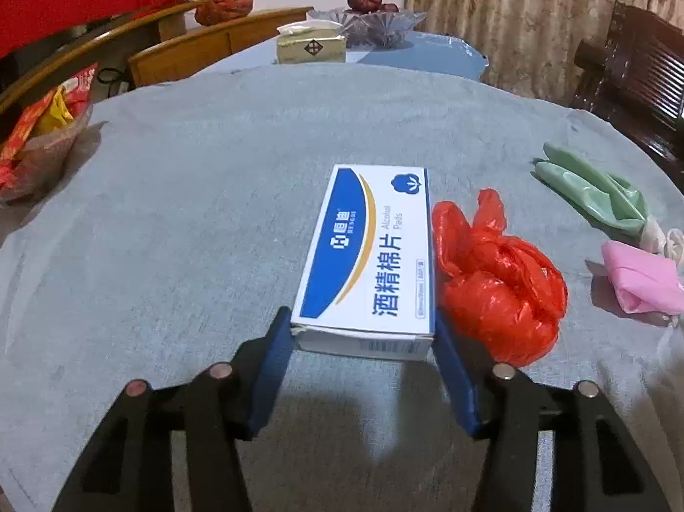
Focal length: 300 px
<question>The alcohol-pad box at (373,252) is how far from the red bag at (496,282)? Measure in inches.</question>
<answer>approx 2 inches</answer>
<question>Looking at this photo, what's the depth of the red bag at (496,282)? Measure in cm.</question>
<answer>The camera is 11 centimeters from the red bag at (496,282).</answer>
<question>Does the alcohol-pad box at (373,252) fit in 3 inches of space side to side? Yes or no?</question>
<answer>Yes</answer>
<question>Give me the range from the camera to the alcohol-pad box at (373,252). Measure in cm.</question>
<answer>About 13 centimeters.</answer>
